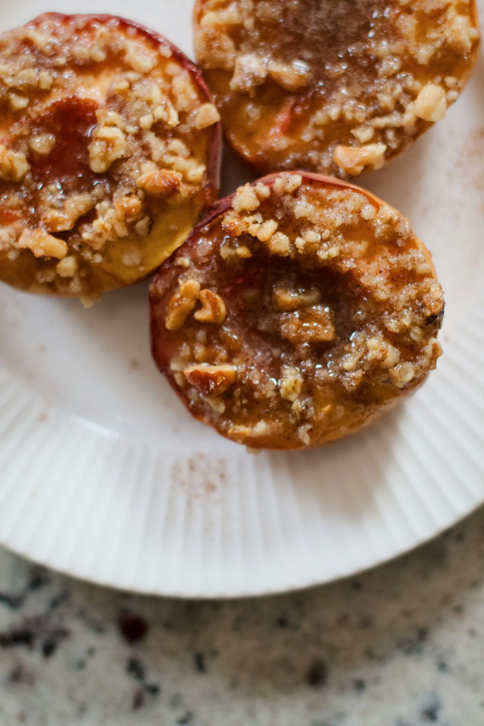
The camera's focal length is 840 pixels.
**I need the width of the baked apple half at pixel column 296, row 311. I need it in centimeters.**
6.9 cm, roughly.

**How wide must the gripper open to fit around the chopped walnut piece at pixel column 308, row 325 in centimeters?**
Around 0.8 cm, I'd say.

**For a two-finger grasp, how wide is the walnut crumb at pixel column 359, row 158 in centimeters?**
Looks like 0.6 cm.

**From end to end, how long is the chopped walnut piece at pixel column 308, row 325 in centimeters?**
It's about 1.3 cm long.

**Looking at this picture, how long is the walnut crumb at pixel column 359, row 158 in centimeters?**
Somewhere around 1.2 cm.

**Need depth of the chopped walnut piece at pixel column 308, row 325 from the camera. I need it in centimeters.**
19.9 cm.

